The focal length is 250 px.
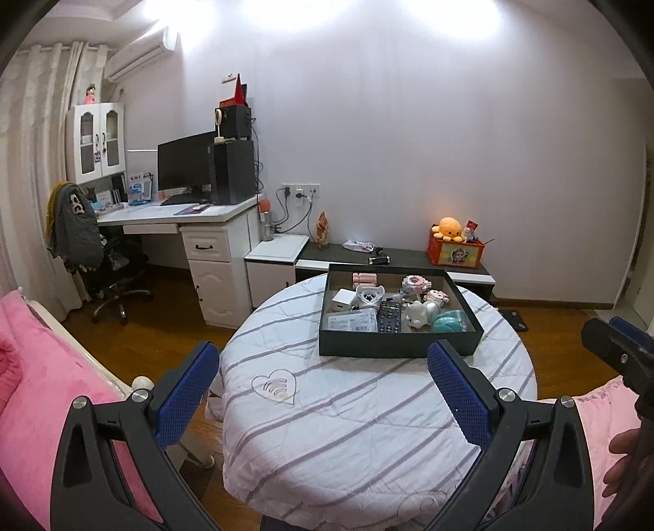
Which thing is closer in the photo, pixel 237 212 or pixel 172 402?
pixel 172 402

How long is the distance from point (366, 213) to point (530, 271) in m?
1.433

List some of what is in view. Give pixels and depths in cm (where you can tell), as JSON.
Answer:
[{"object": "white figurine", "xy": [417, 317], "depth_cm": 42.7}, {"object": "pink bed", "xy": [37, 388]}, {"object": "teal round case", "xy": [448, 323], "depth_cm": 39.6}, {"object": "white plug adapter", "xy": [343, 300], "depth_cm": 50.1}, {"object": "office chair", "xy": [106, 266], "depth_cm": 129.4}, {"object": "dark open box", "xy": [399, 349], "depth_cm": 37.4}]

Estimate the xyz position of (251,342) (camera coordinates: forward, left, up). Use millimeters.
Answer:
(414, 121, -127)

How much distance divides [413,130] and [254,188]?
106.4cm

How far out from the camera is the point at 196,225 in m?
1.187

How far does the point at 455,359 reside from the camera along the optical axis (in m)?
0.085

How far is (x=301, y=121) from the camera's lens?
137.6 centimetres

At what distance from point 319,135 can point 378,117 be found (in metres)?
0.387

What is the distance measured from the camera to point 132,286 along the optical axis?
179.1 centimetres

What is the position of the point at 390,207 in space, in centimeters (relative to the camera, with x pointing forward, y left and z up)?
(152.8, -43.7, 39.0)

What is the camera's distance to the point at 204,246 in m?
1.236

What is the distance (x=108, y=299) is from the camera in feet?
4.836

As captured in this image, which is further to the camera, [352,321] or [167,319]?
[167,319]

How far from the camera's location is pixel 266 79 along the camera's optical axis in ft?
4.169

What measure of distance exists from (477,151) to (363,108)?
2.541ft

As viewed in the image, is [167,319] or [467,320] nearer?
[467,320]

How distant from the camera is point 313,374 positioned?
14.01 inches
